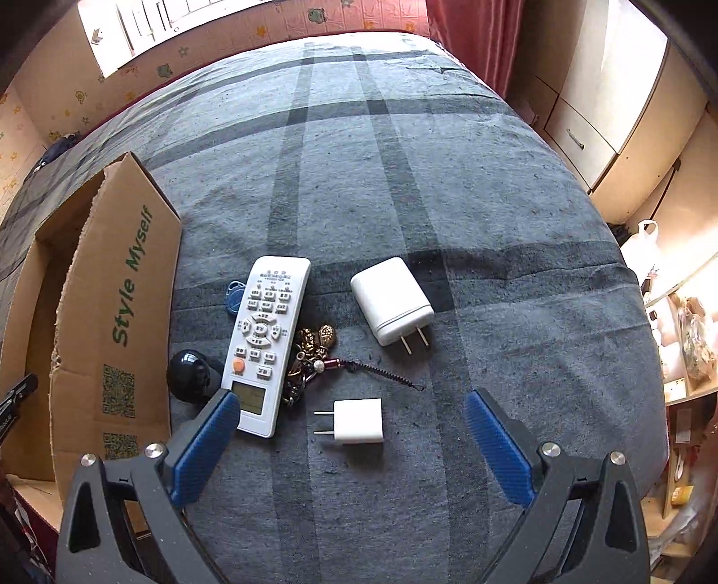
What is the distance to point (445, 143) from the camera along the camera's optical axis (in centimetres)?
27.7

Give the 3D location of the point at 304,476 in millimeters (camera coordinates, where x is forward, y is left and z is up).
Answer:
(158, 32, -109)

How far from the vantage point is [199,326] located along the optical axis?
20.8cm

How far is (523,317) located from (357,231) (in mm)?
154

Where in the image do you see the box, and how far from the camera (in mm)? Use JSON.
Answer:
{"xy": [120, 314], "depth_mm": 145}

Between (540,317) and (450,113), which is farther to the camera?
(450,113)

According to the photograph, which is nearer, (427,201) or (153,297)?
(153,297)

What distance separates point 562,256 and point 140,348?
14.39 inches

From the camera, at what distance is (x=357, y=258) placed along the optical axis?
22.1cm

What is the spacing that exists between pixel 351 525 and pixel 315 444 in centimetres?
6.3

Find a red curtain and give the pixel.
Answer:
(471, 41)

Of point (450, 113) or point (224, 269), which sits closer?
point (224, 269)

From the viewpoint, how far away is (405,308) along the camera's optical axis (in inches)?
7.08

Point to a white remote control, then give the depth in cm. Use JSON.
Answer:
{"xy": [267, 342], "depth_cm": 18.3}

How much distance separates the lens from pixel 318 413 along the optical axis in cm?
16.9

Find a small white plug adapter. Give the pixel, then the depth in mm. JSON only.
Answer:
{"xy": [357, 421], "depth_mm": 155}

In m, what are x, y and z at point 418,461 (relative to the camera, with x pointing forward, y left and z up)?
(0.158, -0.042, -0.097)

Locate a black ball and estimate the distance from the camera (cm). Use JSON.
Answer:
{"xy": [187, 368], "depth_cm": 16.0}

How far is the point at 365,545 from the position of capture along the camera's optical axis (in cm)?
13.6

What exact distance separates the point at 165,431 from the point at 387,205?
272mm

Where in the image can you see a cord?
(313, 354)

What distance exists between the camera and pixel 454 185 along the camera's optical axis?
24.7 cm

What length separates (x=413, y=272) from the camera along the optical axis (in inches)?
8.35
